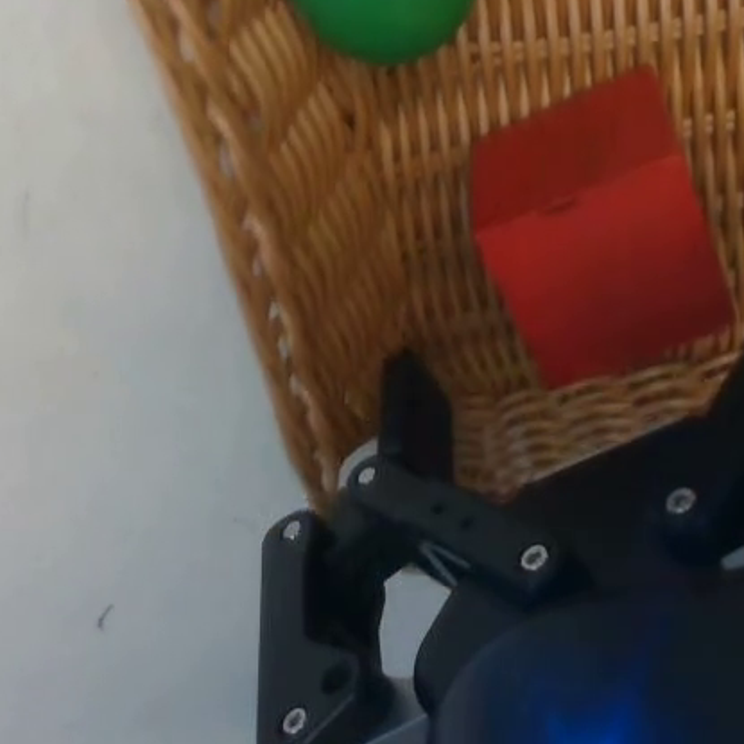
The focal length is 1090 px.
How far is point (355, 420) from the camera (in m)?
0.301
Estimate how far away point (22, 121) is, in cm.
29.6
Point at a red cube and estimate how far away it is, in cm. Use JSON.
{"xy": [599, 228], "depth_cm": 24.2}
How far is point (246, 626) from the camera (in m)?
0.430
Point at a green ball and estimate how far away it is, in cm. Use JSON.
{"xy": [382, 11], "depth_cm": 22.8}
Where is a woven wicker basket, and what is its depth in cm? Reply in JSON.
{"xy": [262, 289], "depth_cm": 25.9}
